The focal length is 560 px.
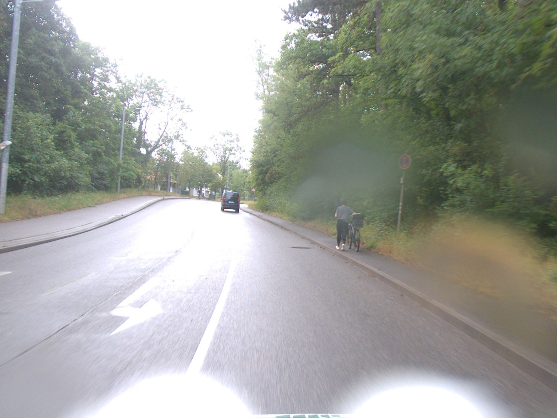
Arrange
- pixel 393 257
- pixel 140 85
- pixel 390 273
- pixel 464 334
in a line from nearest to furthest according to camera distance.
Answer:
pixel 464 334, pixel 390 273, pixel 393 257, pixel 140 85

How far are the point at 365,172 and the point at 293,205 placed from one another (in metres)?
24.5

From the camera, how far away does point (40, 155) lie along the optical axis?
106 feet

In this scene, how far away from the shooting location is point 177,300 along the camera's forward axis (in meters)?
8.95

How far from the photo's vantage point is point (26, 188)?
3200 centimetres

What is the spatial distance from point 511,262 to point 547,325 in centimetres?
246

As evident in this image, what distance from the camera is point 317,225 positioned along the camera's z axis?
2978cm

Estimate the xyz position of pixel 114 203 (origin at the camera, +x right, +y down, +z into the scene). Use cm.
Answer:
(-1228, -36, 4234)

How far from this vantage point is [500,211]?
1304 centimetres

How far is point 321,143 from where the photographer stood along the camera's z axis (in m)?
29.4

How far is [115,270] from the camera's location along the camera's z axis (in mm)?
12222

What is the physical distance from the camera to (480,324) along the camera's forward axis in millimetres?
6790

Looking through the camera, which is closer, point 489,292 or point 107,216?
point 489,292

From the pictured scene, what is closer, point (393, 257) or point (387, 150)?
point (393, 257)

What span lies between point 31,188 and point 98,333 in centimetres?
2891

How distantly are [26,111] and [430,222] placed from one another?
3279 cm

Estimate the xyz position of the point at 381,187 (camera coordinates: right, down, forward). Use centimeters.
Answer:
(353, -71, 1920)

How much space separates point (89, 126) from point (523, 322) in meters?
45.2

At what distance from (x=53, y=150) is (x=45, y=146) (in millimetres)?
510

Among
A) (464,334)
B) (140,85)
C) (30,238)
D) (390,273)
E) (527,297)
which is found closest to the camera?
(464,334)

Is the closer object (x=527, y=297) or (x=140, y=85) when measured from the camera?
(x=527, y=297)

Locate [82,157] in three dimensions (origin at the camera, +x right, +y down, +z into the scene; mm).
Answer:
(-13878, -3460, 40079)

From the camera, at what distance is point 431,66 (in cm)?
1181
